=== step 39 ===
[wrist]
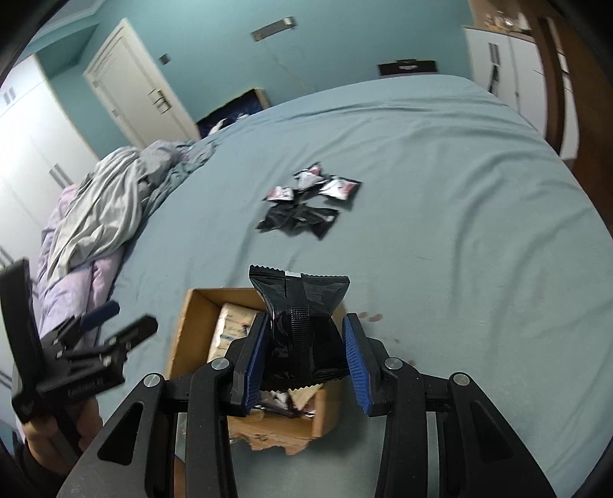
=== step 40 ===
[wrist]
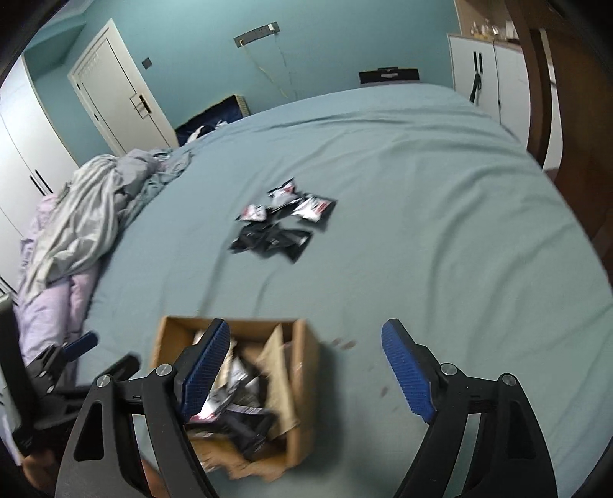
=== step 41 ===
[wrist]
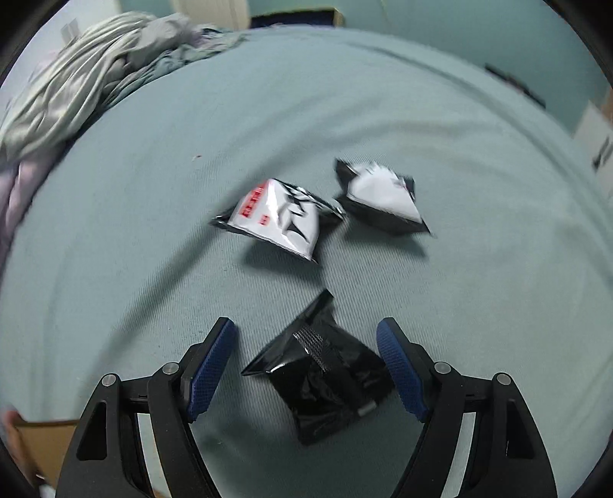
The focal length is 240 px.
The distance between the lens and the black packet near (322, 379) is 8.9 cm.
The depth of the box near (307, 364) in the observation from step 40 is 18.9 cm.
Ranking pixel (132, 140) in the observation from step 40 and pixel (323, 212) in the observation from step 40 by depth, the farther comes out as pixel (132, 140) in the observation from step 40.
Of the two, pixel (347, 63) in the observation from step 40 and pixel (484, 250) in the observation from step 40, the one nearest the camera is pixel (484, 250) in the observation from step 40.
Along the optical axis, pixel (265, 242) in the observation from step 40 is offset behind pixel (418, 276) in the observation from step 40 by 9.7 cm.
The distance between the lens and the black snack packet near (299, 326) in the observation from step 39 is 11.1 cm.
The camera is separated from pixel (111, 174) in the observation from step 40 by 63.9 cm.
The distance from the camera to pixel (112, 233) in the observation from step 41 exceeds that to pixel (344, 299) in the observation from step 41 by 2.1 cm.
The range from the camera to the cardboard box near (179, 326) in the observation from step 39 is 23.7 cm.
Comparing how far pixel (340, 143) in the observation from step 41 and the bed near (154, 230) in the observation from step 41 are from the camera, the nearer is the bed near (154, 230) in the observation from step 41.
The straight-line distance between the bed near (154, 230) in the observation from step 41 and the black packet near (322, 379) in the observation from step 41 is 14.6 cm.
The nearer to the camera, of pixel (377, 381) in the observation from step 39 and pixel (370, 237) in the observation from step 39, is pixel (377, 381) in the observation from step 39.
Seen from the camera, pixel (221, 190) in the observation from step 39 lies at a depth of 55.2 cm.
